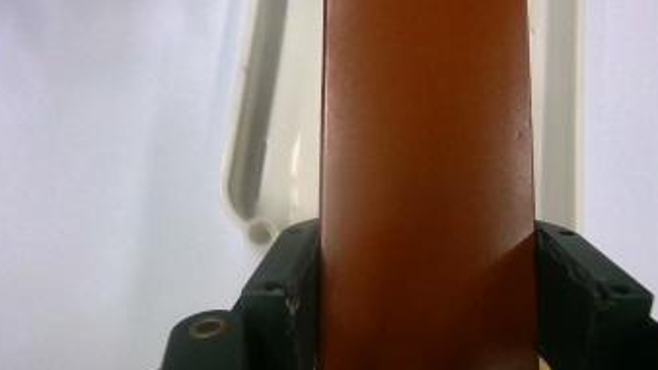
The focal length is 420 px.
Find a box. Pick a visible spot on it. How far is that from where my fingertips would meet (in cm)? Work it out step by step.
Where the fingertips would meet: pixel (416, 258), depth ≈ 11.2 cm
Box: pixel (425, 224), depth ≈ 8.1 cm
Ahead = object depth − fingertip depth = 8.1 − 11.2 = -3.1 cm
Right of the fingertips ≈ -0.1 cm
Down from the fingertips ≈ -0.8 cm
Distance = √(ahead² + right² + down²) = √((-3.1)² + (-0.1)² + (-0.8)²) = 3.2 cm
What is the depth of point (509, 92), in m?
0.084
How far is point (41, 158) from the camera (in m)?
0.226
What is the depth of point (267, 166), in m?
0.250
